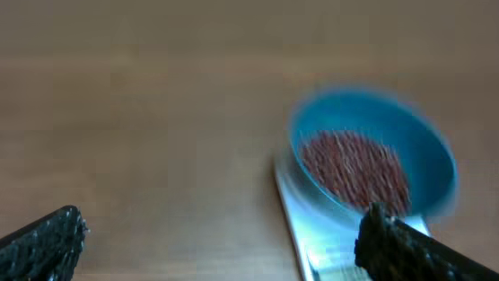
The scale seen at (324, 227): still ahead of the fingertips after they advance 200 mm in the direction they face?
No

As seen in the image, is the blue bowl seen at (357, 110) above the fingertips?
Yes.

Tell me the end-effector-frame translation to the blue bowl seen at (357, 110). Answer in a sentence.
The gripper should go 167 mm to the right, 79 mm down and 265 mm forward.

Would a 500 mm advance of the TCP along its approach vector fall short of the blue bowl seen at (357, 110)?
No

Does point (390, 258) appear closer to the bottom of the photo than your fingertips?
Yes.

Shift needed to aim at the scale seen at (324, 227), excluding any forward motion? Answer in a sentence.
The sideways and vertical offset from the gripper's axis to the scale seen at (324, 227) is 107 mm to the right and 171 mm down.

